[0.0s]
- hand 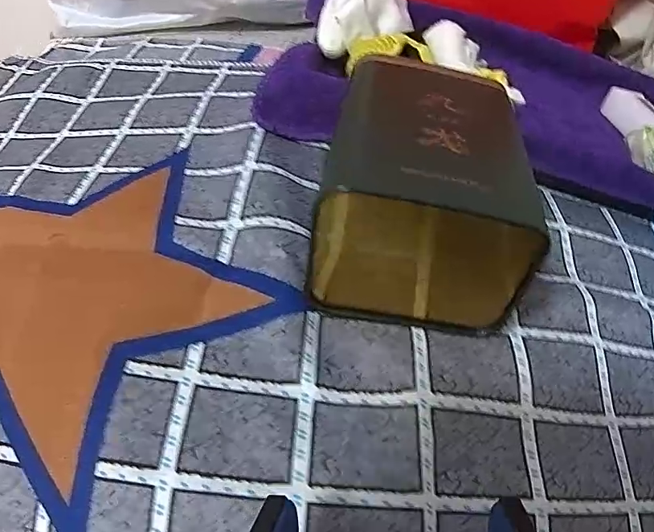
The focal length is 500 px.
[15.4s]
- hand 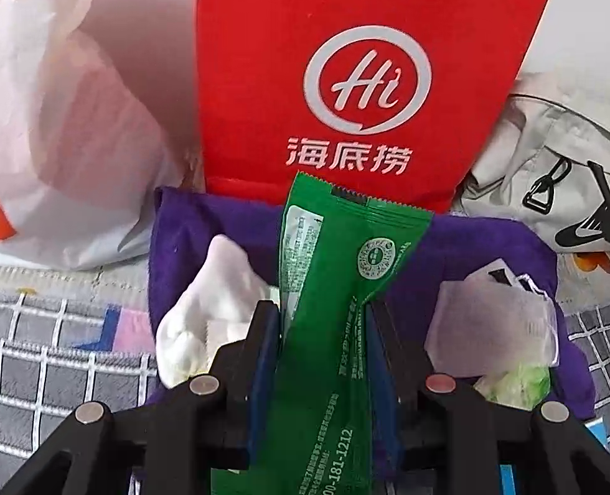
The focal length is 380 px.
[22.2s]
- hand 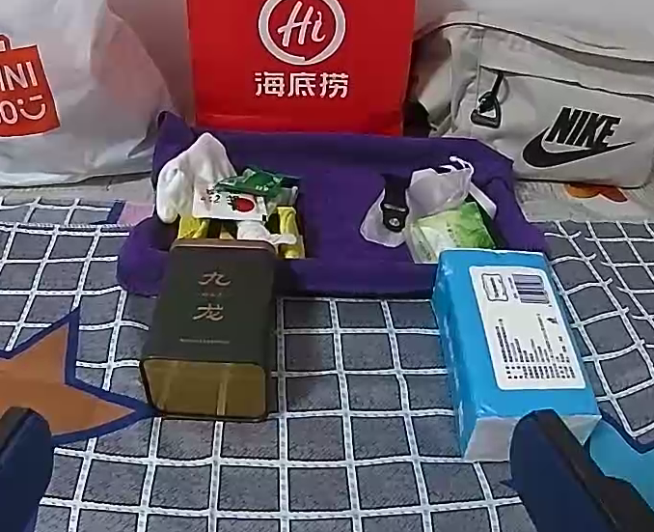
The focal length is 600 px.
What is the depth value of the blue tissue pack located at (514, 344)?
About 0.381 m.
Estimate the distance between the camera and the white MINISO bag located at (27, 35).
About 0.443 m.
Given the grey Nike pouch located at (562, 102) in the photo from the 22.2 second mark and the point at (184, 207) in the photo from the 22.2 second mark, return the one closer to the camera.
the point at (184, 207) in the photo from the 22.2 second mark
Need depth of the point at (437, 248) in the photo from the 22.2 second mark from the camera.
That's 0.493 m.
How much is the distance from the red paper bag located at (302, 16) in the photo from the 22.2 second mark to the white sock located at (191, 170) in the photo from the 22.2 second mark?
They're about 0.189 m apart.
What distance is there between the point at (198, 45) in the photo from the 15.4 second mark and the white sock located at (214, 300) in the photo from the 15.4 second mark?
I get 0.160 m.
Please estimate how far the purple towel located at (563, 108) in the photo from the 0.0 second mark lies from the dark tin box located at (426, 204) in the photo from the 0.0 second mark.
Approximately 0.287 m.
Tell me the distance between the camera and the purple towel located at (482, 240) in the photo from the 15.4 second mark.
The depth is 0.343 m.
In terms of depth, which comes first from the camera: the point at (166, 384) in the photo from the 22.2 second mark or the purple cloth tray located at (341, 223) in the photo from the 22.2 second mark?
The closer one is the point at (166, 384) in the photo from the 22.2 second mark.
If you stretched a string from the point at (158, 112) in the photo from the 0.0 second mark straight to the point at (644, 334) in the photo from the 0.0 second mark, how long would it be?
I'd say 0.302 m.
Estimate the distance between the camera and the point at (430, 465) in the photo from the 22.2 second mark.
It's about 0.371 m away.
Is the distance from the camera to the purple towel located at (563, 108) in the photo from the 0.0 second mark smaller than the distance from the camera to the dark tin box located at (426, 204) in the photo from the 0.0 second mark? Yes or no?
No.
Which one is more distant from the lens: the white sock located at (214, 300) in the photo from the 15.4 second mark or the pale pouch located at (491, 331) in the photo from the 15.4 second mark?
The pale pouch is the farther one.
